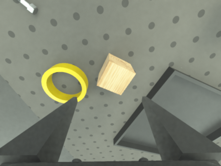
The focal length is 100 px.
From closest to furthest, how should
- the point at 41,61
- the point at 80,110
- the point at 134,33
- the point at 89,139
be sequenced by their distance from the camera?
the point at 134,33 < the point at 41,61 < the point at 80,110 < the point at 89,139

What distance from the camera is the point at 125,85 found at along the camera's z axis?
0.184 metres

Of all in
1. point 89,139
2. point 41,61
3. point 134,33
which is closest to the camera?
point 134,33

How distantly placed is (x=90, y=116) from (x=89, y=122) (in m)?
0.029

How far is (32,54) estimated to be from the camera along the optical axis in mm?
203

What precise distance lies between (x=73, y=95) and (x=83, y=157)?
1.154 ft

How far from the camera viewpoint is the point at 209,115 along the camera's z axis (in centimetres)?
30.5

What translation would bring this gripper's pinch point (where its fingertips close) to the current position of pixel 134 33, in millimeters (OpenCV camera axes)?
(47, -114, 59)

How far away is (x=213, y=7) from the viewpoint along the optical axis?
16.9 centimetres

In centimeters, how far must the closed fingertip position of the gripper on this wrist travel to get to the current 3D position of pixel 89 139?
31.4

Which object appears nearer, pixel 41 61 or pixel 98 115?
pixel 41 61

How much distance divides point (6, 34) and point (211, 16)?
0.374m

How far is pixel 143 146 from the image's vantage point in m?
0.384

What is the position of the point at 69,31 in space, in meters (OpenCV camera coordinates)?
(-0.077, -0.096, 0.183)

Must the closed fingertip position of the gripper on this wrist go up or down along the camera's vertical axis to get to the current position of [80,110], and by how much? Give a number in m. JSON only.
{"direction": "down", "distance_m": 0.061}

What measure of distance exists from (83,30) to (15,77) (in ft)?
0.646

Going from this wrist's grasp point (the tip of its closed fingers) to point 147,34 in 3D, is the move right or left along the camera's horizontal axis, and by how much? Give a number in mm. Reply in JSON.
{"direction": "right", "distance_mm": 72}

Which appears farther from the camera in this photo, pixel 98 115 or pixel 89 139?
pixel 89 139

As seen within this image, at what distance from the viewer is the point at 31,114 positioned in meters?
1.226

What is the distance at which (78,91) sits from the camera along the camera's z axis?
252mm

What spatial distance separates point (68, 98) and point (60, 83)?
0.042 metres

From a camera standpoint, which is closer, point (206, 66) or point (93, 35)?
point (93, 35)

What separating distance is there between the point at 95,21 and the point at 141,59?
0.116 meters

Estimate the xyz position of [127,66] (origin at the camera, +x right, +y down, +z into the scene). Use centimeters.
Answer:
(3.2, -3.2, 18.8)

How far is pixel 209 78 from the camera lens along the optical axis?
24.0 centimetres

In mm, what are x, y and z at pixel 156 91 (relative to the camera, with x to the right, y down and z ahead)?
(108, 21, 233)

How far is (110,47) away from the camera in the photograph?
19.9 cm
